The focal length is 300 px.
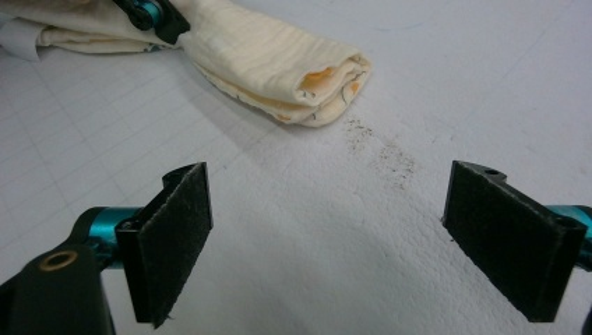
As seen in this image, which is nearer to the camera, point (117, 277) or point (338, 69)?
point (117, 277)

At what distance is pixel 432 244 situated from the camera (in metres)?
0.13

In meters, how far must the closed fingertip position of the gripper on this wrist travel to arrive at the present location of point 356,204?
0.04

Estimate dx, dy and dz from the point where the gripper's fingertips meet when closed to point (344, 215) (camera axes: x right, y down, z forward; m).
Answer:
(0.014, 0.016, 0.030)

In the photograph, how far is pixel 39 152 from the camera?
0.584ft

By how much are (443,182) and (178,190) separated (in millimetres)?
125

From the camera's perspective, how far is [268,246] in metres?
0.14

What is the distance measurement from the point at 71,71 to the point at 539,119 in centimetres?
31.1

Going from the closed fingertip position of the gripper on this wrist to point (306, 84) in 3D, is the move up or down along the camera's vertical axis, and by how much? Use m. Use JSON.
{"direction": "up", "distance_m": 0.053}

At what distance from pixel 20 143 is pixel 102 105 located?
0.166ft

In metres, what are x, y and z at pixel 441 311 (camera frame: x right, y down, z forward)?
(0.056, 0.056, 0.116)

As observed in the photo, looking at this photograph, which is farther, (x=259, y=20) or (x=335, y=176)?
(x=259, y=20)

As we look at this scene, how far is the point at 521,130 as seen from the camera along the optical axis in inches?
6.50

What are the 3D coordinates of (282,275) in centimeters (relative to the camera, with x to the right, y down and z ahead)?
(-0.5, 4.6, 12.8)

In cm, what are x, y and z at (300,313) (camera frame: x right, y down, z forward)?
(0.2, 5.7, 11.9)

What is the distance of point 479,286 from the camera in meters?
0.12

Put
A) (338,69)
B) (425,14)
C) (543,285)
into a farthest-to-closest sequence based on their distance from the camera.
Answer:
(425,14) → (338,69) → (543,285)

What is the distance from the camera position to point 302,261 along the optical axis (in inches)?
5.15

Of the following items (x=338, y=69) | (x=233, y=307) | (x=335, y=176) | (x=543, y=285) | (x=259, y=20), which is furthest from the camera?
(x=259, y=20)

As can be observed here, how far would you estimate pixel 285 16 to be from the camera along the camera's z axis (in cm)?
24.9

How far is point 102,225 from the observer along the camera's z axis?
0.234 feet

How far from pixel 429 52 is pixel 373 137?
91 mm

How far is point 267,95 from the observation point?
168mm

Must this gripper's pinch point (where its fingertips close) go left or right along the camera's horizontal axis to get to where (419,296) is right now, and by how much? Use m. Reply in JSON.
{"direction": "right", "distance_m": 0.040}

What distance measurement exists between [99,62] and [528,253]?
10.84 inches

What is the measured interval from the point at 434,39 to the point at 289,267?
19.2 centimetres

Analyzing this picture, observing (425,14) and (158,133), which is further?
(425,14)
